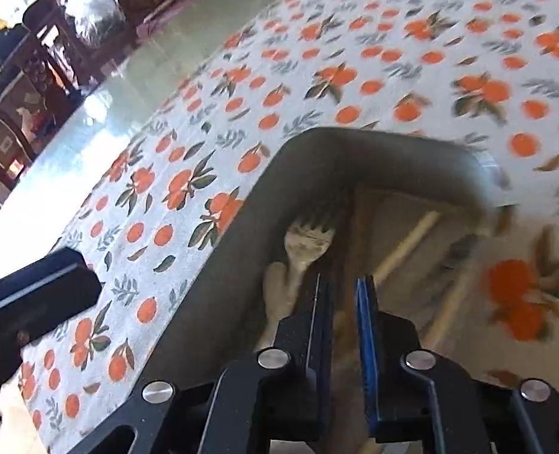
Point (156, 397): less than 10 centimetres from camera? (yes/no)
yes
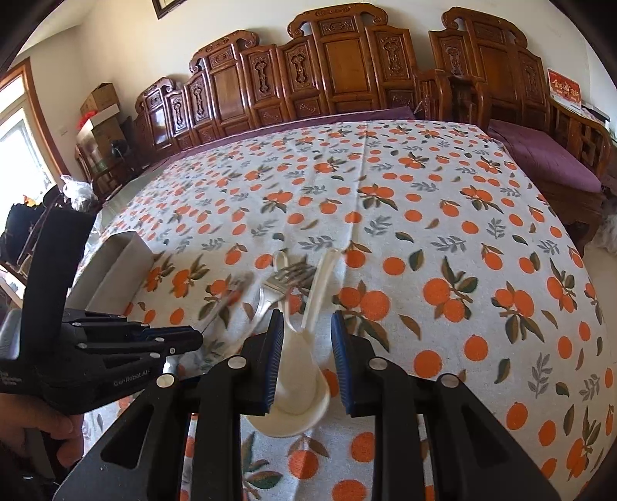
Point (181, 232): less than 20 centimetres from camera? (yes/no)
no
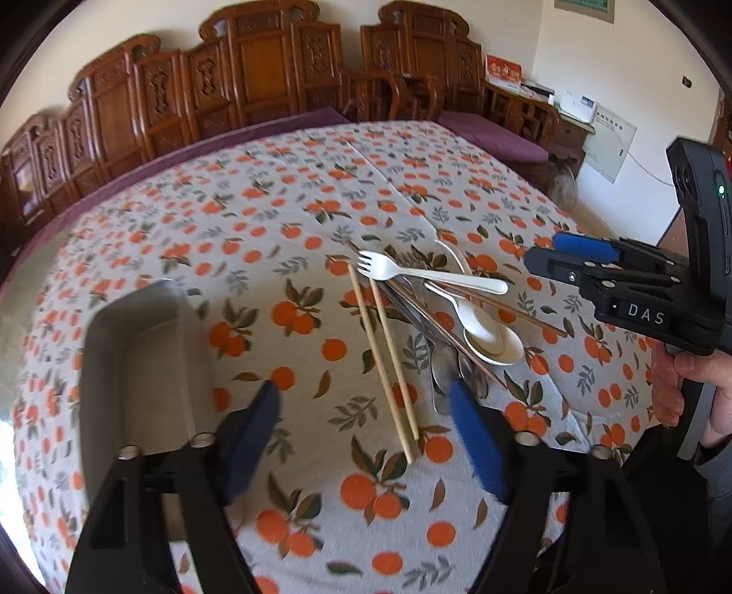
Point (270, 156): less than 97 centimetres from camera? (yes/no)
yes
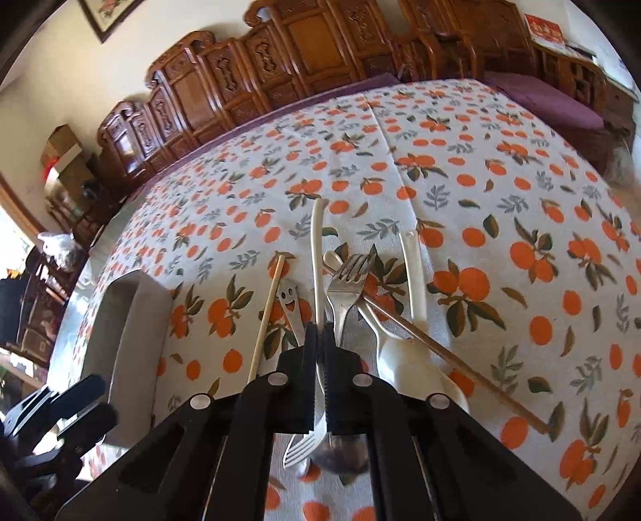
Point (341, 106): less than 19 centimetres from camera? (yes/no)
no
